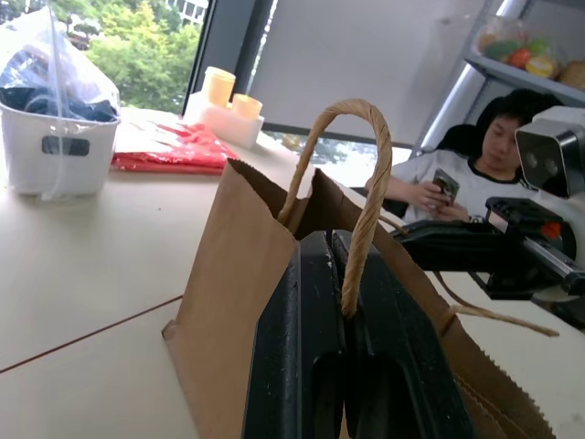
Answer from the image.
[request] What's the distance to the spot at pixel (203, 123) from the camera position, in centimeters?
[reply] about 65.5 cm
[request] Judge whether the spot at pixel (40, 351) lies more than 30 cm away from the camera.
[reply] no
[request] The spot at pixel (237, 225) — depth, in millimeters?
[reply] about 169 mm
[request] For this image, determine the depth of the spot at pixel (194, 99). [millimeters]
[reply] about 653 mm
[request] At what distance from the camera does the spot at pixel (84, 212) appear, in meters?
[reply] about 0.359 m
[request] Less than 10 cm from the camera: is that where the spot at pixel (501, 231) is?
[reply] no
